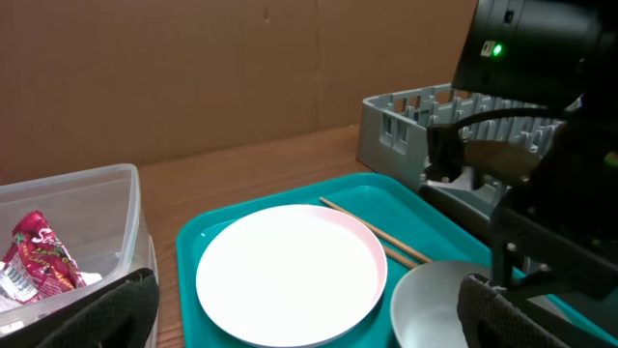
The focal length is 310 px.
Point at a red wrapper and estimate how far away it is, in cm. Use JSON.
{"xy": [42, 271], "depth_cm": 24.4}
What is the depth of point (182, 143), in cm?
57.8
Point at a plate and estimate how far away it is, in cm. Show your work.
Pixel: (291, 276)
Edges: (196, 275), (385, 275)
Size in pixels = 385 - 196 = 189 px
Actual size ≈ 17.9 cm
Distance from the camera = focal length * actual size / size in pixels = 310 * 17.9 / 189 = 29.4 cm
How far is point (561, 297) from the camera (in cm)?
28.7
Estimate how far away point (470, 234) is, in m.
0.367
